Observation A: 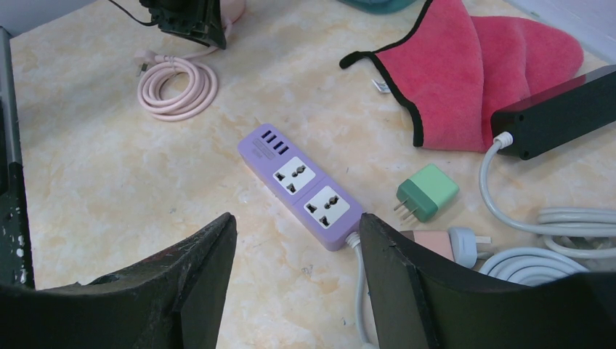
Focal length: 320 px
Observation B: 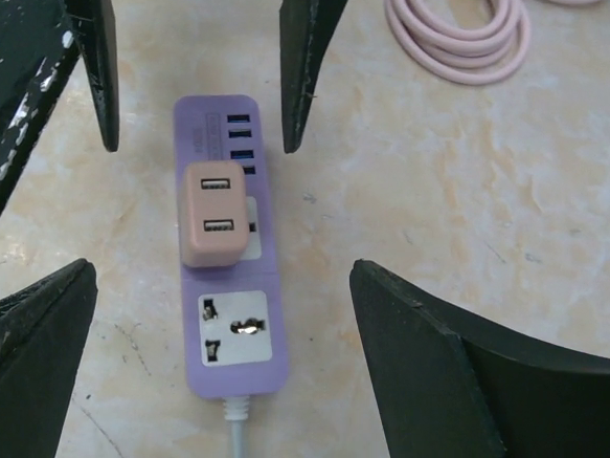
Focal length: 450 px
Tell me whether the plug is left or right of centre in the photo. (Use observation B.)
left
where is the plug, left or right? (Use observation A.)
right
